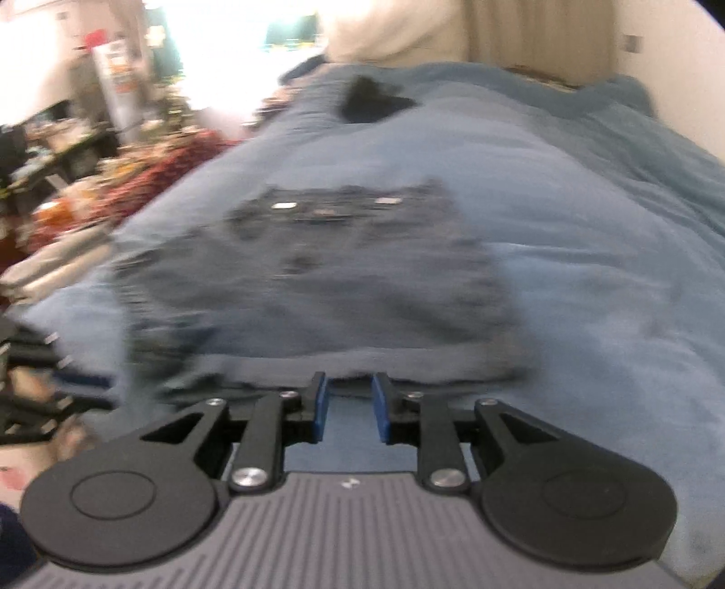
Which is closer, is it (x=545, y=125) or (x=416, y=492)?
(x=416, y=492)

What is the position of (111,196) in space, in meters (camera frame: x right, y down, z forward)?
(-0.981, -0.432, 1.093)

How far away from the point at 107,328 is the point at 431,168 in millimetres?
527

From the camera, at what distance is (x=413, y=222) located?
1.295ft

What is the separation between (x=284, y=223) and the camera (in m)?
0.494

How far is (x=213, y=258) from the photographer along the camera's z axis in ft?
1.489

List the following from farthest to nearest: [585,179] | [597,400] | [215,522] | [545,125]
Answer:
[545,125], [585,179], [597,400], [215,522]

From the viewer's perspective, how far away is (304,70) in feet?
5.637

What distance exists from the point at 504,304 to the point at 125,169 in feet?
5.354

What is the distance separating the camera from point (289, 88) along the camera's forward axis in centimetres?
176.3

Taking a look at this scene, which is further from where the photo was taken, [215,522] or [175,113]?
[175,113]

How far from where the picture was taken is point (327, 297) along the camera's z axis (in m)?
0.328

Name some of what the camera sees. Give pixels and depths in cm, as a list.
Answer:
- small black garment (371, 101): 109.6 cm
- denim shorts (362, 290): 31.9 cm
- blue bedspread (589, 253): 28.9 cm

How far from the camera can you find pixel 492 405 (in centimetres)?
8.6

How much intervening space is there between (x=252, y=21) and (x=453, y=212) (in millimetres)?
2234

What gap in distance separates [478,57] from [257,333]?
179.7cm

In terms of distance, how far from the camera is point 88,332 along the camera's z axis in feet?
1.092

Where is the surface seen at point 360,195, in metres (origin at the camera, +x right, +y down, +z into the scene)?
(0.017, -0.161, 0.496)
